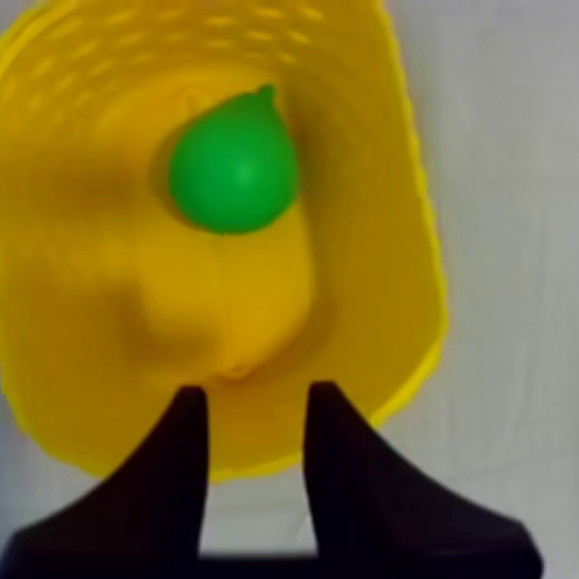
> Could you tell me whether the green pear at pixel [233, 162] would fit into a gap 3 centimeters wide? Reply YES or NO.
NO.
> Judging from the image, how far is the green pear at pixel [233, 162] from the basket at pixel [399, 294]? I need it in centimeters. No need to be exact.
My estimate is 10 centimeters.
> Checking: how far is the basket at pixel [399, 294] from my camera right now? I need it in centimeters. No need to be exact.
Somewhere near 26 centimeters.
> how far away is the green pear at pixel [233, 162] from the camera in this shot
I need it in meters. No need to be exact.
Somewhere near 0.28 meters.
